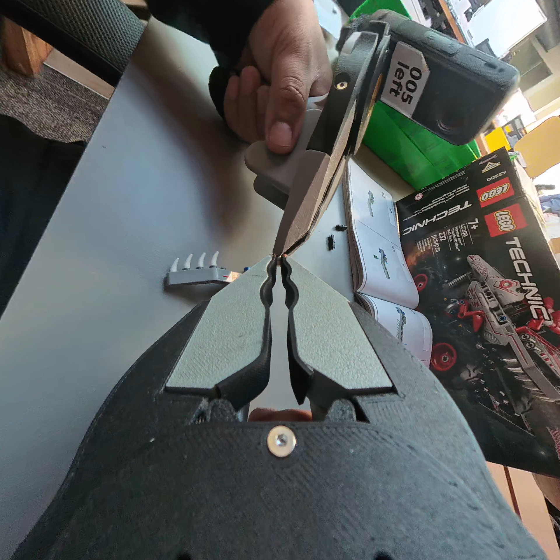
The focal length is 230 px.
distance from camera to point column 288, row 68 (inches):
5.6
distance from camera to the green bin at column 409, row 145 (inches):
14.9
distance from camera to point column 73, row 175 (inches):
5.1
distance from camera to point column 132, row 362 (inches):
4.8
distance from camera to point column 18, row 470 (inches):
3.6
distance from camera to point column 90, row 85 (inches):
32.6
